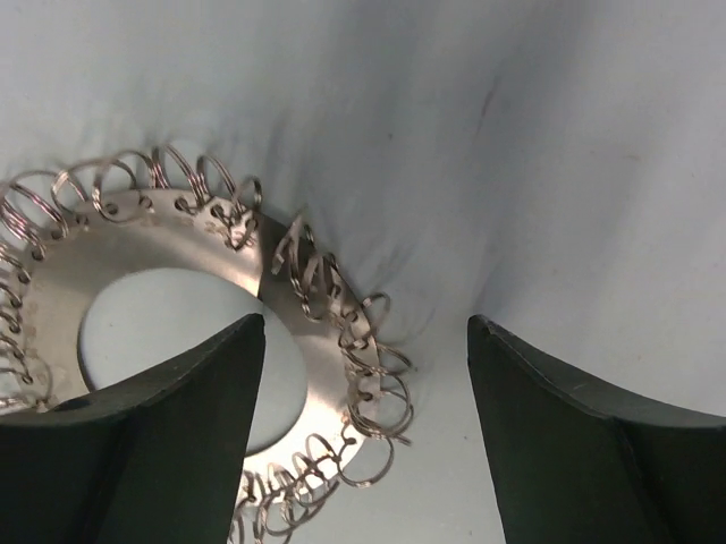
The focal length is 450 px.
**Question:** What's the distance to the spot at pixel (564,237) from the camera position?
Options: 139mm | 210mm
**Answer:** 139mm

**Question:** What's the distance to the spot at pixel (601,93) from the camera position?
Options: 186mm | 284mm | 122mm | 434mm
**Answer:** 122mm

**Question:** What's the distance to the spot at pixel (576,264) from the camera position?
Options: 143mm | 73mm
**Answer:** 143mm

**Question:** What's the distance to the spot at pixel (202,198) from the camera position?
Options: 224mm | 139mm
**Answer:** 139mm

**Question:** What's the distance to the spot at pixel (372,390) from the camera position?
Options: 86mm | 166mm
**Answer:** 166mm

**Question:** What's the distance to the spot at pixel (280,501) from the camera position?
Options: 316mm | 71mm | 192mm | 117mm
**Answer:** 192mm

